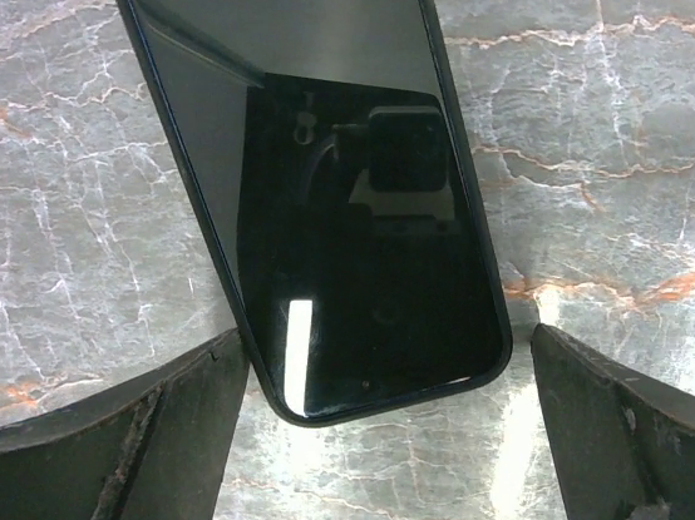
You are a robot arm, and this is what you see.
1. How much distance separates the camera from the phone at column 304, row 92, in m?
0.130 m from the camera.
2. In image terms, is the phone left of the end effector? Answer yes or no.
yes
